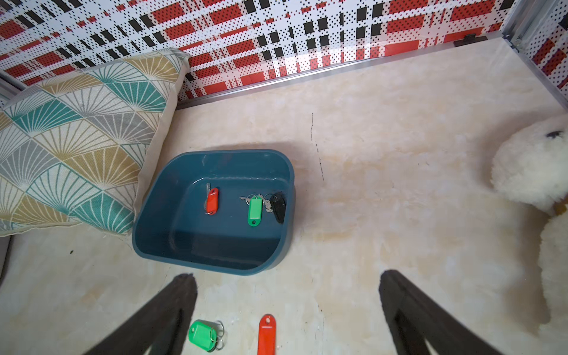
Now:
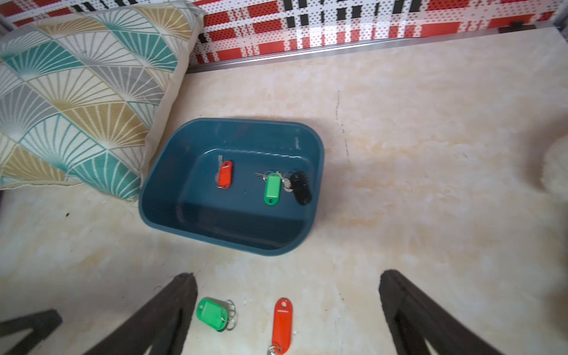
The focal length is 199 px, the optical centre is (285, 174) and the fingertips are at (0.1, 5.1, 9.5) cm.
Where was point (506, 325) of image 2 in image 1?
[471, 322]
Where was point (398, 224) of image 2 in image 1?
[369, 234]
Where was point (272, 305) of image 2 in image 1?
[257, 322]
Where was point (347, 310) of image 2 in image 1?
[325, 321]
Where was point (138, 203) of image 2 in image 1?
[132, 237]
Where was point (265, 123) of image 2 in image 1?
[243, 152]
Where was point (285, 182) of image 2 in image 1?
[266, 203]
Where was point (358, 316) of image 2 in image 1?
[336, 326]
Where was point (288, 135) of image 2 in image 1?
[265, 160]
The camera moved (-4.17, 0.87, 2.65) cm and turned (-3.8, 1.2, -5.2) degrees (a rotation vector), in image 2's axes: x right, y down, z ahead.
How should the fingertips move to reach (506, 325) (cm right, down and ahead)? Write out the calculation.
Same point in image 1: (471, 322)
Lens distortion: small
Corrected for the turn = (471, 322) rotated by (3.8, -1.2, 5.2) degrees = (442, 315)
Parallax in x = 442 - 506 = -64 px
Pixels from centre = 442 - 285 = 157 px
Depth = (focal length * move right - pixels from centre * move ahead) / parallax = (199 * (-4.17) - 157 * 2.65) / (-64) = (-829.83 - 416.05) / (-64) = -1245.88 / (-64) = 19.5 cm
Right of the camera ~ 21.7 cm
Down from the camera ~ 13.9 cm
From the fingertips = (right, down, depth) - fingertips = (21.7, 13.9, 19.5) - (0.1, 5.1, 9.5) = (21.6, 8.8, 10.0) cm
Between the fingers? no
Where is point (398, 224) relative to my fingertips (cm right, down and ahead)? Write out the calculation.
Same point in image 1: (369, 234)
Lens distortion: small
Corrected for the turn = (369, 234) rotated by (3.8, -1.2, 5.2) degrees = (358, 226)
Parallax in x = 358 - 398 = -40 px
Pixels from centre = 358 - 285 = 73 px
Depth = (focal length * move right - pixels from centre * move ahead) / parallax = (199 * (-4.17) - 73 * 2.65) / (-40) = (-829.83 - 193.45) / (-40) = -1023.28 / (-40) = 25.6 cm
Right of the camera ~ 14.5 cm
Down from the camera ~ 6.0 cm
From the fingertips = (right, down, depth) - fingertips = (14.5, 6.0, 25.6) - (0.1, 5.1, 9.5) = (14.4, 0.9, 16.1) cm
Between the fingers? no
